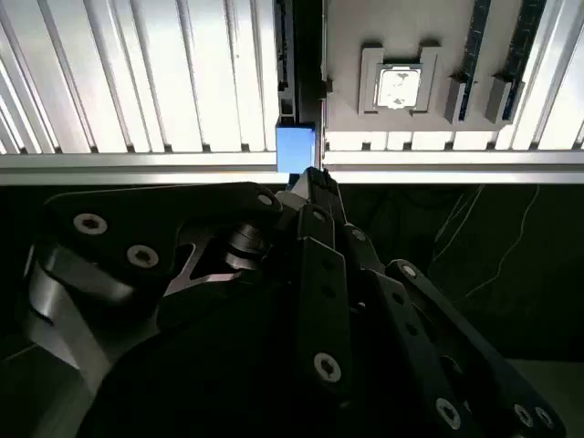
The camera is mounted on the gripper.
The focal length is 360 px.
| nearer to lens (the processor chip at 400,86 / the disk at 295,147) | the disk |
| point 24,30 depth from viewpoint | 12 inches |
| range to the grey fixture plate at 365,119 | 13 inches |
